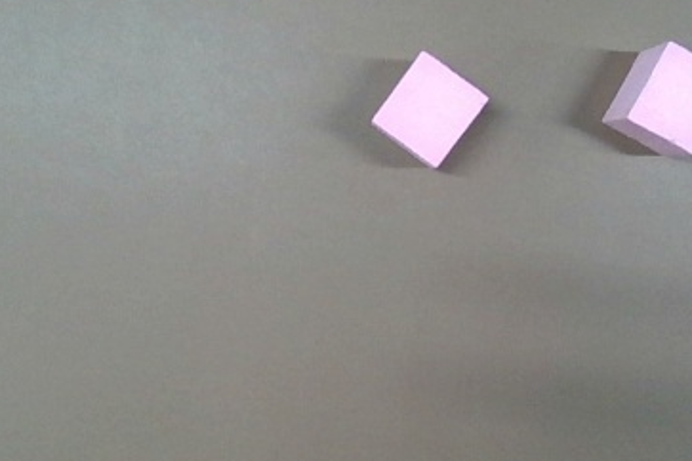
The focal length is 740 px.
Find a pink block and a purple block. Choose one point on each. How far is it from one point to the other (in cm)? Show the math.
Pink block: at (431, 105), depth ≈ 53.8 cm
Purple block: at (673, 94), depth ≈ 53.9 cm
Offset across the image ≈ 17.8 cm
Depth offset = 53.9 - 53.8 = 0.1 cm
Straight-line distance = √(offset across the image² + depth offset²) = √(17.8² + 0.1²) = 17.8 cm
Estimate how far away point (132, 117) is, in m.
0.60
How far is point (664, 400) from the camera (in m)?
0.64
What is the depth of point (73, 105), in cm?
59.4
